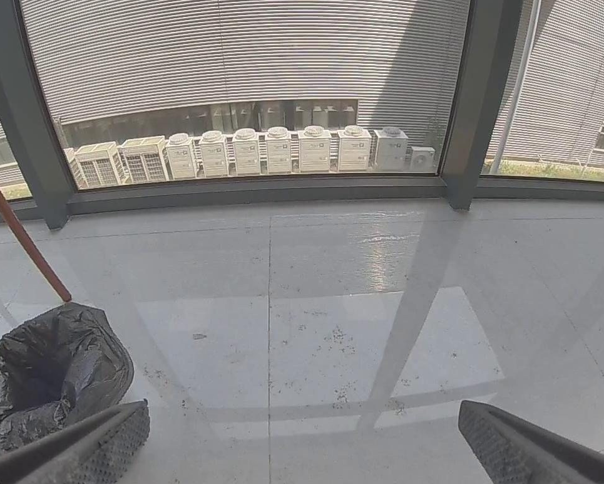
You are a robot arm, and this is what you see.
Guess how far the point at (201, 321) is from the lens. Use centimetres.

around 75 centimetres

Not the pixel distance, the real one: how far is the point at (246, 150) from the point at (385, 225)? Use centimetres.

around 54 centimetres

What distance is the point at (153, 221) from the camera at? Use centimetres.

around 106 centimetres

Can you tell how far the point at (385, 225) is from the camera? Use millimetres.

around 1033 millimetres

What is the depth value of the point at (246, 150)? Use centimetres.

around 110 centimetres

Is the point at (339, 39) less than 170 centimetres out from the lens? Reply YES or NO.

YES

